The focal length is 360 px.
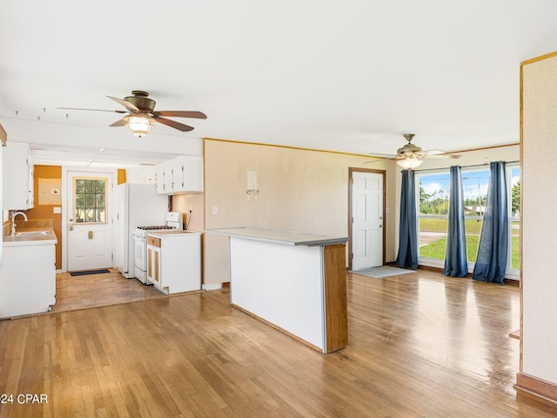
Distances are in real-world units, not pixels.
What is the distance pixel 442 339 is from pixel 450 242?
363 cm

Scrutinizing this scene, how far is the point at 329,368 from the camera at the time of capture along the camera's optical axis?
2.85m

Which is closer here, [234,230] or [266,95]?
[266,95]

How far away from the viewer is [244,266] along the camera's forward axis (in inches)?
171

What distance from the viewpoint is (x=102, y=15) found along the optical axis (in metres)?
2.07

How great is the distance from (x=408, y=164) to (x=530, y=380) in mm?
3280

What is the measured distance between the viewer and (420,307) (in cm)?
451

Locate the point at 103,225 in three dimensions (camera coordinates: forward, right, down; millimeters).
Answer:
(7506, -3573, 340)

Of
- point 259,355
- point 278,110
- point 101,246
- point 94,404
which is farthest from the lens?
point 101,246

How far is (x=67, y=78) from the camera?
3032 mm

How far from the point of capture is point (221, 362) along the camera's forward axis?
2986 mm

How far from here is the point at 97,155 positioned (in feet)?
18.4

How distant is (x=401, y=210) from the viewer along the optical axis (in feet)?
24.9

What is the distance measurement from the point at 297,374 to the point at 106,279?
4746mm

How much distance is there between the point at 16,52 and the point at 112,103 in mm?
1165

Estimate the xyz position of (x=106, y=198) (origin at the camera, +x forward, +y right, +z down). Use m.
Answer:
(7.62, -3.57, -0.22)

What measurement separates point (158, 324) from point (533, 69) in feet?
13.4

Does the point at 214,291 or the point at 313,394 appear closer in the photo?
the point at 313,394

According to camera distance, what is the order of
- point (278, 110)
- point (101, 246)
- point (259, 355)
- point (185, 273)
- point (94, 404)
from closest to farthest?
point (94, 404) < point (259, 355) < point (278, 110) < point (185, 273) < point (101, 246)

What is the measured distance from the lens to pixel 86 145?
15.6 feet

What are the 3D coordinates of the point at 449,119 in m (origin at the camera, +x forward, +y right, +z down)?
(4.38, 2.11, -1.10)

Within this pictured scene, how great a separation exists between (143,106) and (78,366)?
7.46 feet

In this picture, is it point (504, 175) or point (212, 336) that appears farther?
point (504, 175)
